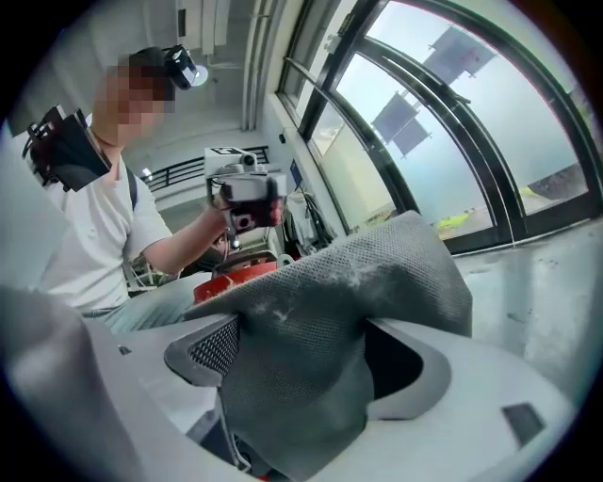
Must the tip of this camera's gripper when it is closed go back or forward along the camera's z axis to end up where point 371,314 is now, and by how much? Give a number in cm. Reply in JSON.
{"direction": "back", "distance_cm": 3.4}

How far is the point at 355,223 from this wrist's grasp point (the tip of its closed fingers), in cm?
198.1

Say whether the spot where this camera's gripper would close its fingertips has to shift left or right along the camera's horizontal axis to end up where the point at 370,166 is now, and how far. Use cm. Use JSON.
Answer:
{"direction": "right", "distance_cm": 78.5}

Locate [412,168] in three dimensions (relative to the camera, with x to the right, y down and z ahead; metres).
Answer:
(1.002, -0.686, 1.011)

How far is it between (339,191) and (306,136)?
1226 mm

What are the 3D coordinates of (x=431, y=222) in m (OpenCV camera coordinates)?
(1.165, -0.197, 1.005)

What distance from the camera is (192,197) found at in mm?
2505

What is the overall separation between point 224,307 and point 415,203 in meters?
1.557

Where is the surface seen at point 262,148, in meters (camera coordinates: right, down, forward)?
(-0.976, -2.416, 3.111)

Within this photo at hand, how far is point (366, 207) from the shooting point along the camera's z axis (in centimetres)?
166.5

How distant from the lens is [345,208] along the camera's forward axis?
1989 millimetres

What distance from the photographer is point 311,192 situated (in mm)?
2046

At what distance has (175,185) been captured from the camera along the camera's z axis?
2.435m

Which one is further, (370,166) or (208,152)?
(370,166)

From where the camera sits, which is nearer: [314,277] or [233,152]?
[314,277]

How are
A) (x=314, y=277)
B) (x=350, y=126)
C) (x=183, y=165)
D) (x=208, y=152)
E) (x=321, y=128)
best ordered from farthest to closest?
(x=183, y=165), (x=321, y=128), (x=350, y=126), (x=208, y=152), (x=314, y=277)

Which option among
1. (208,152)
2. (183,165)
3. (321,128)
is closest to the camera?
(208,152)

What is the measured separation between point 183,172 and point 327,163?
317.5cm

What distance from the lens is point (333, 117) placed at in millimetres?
1576

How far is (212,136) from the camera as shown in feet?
9.126

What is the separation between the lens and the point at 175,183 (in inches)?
95.70

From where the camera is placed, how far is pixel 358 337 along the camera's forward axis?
76 millimetres

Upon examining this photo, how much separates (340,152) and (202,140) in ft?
11.344

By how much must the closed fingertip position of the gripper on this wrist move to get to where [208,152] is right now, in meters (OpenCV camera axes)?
(-0.156, -0.216, 0.092)

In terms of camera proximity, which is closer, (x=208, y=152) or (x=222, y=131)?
(x=208, y=152)

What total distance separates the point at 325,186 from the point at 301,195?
403 mm

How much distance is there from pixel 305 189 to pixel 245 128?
2872 millimetres
